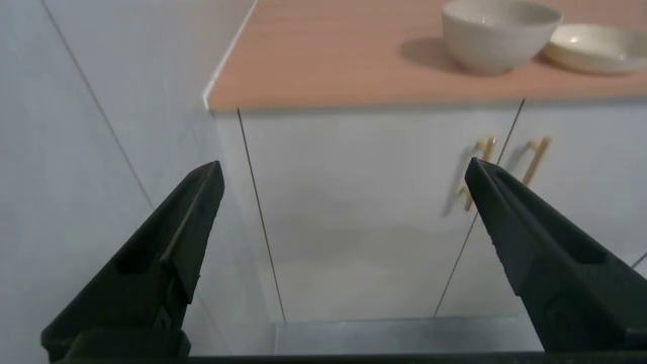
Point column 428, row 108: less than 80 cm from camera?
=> Yes.
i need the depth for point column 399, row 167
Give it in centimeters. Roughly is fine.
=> About 48 cm.
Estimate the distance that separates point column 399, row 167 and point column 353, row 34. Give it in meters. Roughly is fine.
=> About 0.24 m.
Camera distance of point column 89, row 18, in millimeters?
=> About 185 mm.
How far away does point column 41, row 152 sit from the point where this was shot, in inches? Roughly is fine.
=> About 6 in.
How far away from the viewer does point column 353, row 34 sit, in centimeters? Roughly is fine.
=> About 55 cm.
